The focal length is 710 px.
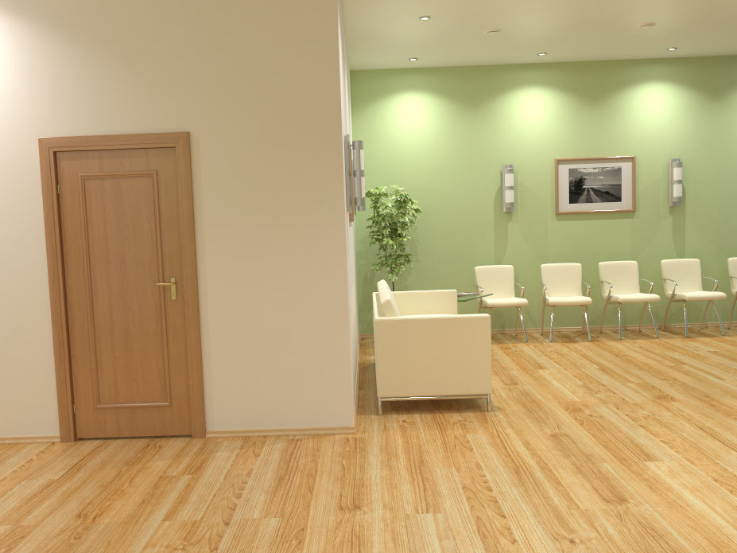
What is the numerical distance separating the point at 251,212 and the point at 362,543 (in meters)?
2.43

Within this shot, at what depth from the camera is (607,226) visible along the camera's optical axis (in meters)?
8.92

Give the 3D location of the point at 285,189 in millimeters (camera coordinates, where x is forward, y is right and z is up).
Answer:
(4806, -564, 591)

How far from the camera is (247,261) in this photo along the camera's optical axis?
15.9ft

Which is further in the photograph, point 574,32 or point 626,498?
point 574,32

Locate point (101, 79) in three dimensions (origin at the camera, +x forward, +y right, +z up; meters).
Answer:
(4.75, -1.80, 1.33)

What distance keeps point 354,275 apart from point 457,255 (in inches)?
86.5

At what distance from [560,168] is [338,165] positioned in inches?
192

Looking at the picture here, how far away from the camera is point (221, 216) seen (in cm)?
482

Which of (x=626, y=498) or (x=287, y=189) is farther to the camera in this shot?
(x=287, y=189)

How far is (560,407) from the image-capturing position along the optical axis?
214 inches

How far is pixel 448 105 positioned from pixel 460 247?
5.82 feet

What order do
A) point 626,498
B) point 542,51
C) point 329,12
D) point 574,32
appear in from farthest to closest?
point 542,51, point 574,32, point 329,12, point 626,498

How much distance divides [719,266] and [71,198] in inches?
302

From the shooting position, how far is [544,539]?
3.22 m

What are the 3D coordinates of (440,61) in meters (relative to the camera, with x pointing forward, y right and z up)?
(8.48, 0.85, 2.56)

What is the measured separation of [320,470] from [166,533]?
3.51ft

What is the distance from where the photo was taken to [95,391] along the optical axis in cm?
491

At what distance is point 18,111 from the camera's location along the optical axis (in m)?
4.76

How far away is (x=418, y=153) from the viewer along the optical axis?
8845 millimetres

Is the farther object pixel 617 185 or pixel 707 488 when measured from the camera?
pixel 617 185

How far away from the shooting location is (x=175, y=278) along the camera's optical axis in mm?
4858

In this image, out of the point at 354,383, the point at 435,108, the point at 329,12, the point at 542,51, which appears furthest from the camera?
the point at 435,108
